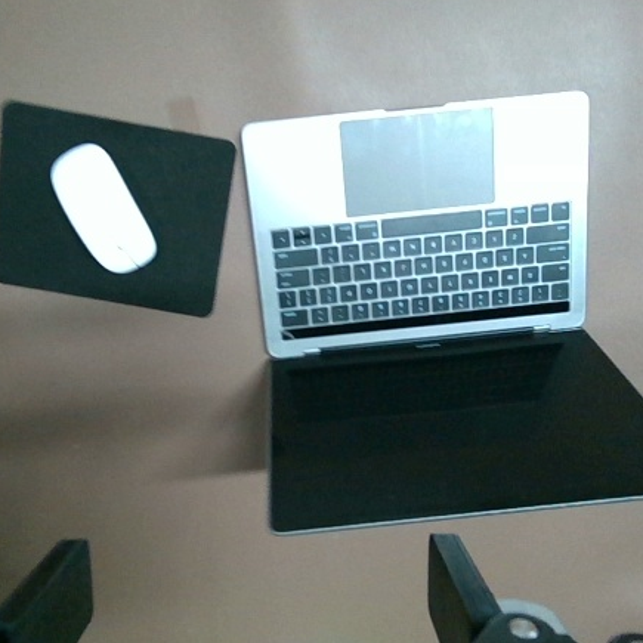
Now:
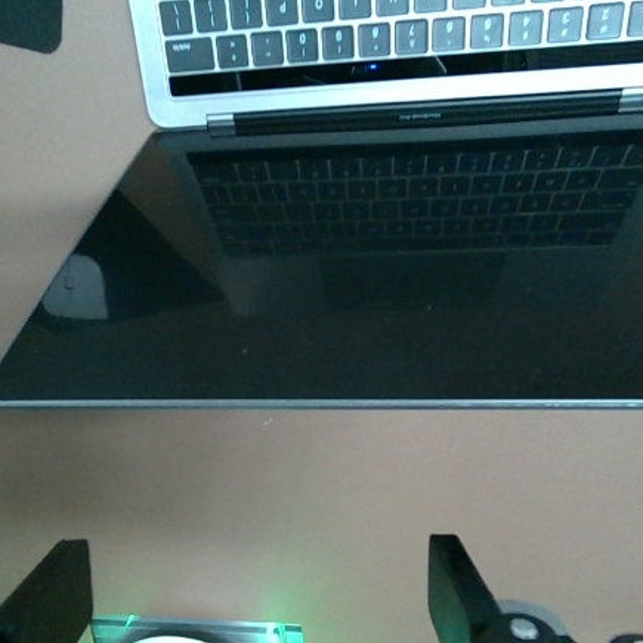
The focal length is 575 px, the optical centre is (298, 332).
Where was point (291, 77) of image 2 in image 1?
[354, 328]
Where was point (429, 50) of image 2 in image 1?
[430, 312]
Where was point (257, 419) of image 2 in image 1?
[329, 536]
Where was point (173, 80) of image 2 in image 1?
[284, 331]
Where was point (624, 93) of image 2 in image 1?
[534, 329]
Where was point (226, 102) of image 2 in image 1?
[316, 342]
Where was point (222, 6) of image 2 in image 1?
[314, 293]
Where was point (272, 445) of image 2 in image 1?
[339, 554]
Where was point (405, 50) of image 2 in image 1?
[417, 312]
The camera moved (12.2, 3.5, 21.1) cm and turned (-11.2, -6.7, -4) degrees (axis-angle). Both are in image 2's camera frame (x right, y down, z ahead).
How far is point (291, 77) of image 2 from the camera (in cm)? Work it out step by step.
In image 1: (354, 328)
Lens distortion: small
Without the rotation = (354, 328) rotated by (11.2, 6.7, 4) degrees = (429, 219)
Disparity in y = 219 - 77 = 142 px
Pixels from centre = 219 - 332 = -113 px
Depth = (focal length · move down - pixels from centre · move ahead) / disparity = (575 · 3.5 - (-113) · 21.1) / 142 = (2012.5 - (-2384.3)) / 142 = 4396.8 / 142 = 31.0 cm
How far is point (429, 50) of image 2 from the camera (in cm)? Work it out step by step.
In image 1: (430, 312)
Lens distortion: small
Without the rotation = (430, 312) rotated by (11.2, 6.7, 4) degrees = (513, 207)
Disparity in y = 207 - 50 = 157 px
Pixels from centre = 207 - 332 = -125 px
Depth = (focal length · move down - pixels from centre · move ahead) / disparity = (575 · 3.5 - (-125) · 21.1) / 157 = (2012.5 - (-2637.5)) / 157 = 4650 / 157 = 29.6 cm
